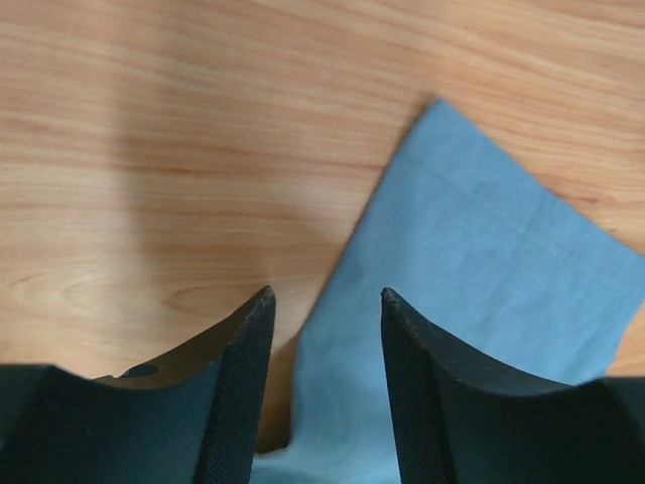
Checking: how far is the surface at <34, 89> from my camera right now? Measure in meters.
0.109 meters
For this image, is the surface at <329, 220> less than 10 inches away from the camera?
yes
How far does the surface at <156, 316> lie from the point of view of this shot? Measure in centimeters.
14.1 centimeters
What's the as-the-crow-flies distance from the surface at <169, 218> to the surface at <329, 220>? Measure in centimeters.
5.7 centimeters
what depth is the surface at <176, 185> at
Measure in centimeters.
13.0 centimeters
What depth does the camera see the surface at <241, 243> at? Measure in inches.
5.6 inches
